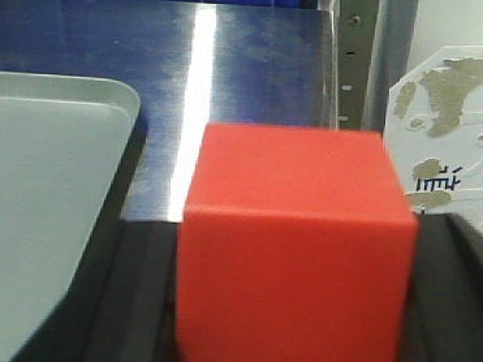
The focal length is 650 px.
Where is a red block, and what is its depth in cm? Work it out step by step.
Pixel: (300, 228)
Opposite edges: (179, 260), (409, 274)
Size in pixels = sqrt((409 - 179)^2 + (274 - 260)^2) = 230 px
True size: about 3.2 cm
Depth = focal length * true size / size in pixels = 650 * 3.2 / 230 = 9.0 cm
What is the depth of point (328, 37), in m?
0.546
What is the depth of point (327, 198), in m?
0.094
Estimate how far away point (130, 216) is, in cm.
38.5
